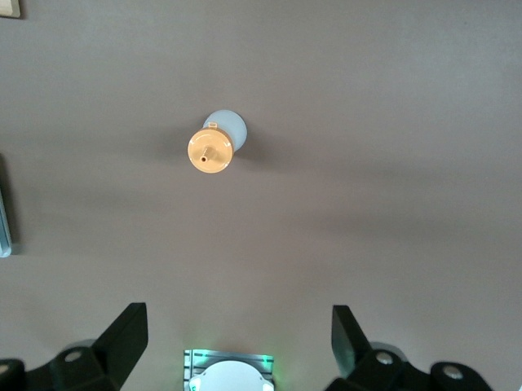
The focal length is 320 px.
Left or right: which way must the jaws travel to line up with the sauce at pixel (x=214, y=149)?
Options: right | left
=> left
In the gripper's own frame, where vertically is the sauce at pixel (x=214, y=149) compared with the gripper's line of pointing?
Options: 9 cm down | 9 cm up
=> 9 cm up
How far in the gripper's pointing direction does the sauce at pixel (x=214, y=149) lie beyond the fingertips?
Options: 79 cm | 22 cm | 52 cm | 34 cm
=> 22 cm
